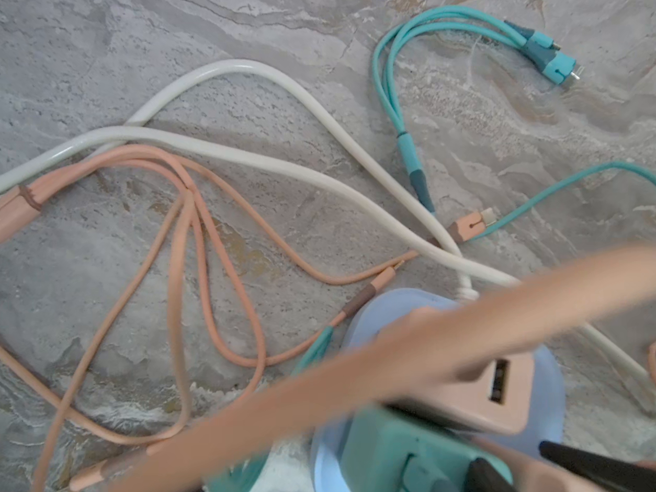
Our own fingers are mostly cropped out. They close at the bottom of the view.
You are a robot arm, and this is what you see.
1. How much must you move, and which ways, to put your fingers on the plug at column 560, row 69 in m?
0.139 meters right, 0.098 meters up and 0.177 meters forward.
